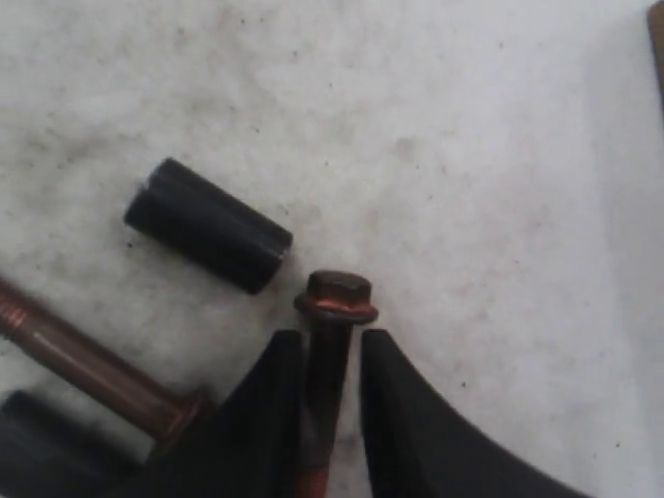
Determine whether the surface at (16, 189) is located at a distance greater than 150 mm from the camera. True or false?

false

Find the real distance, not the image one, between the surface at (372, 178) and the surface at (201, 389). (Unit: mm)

67

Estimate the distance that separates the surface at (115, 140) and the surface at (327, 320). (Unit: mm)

63

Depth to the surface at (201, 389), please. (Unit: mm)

121

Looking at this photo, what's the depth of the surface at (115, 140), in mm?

117

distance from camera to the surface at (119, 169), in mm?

118

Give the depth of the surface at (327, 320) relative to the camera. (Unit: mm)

108

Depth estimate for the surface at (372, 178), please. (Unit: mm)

135

